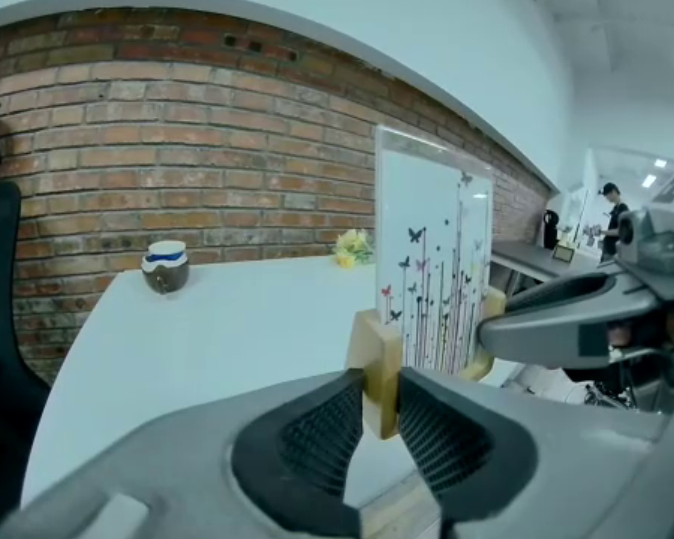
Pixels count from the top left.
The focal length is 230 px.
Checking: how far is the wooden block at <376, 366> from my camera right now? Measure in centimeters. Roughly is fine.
about 11 cm

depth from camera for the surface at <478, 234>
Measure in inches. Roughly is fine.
about 5 in

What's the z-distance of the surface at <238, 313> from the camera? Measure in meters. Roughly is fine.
about 0.40 m

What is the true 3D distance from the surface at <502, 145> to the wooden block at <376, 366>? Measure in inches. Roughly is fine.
about 64 in

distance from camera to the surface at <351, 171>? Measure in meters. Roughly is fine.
about 0.79 m

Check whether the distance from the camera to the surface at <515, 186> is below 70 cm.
nope

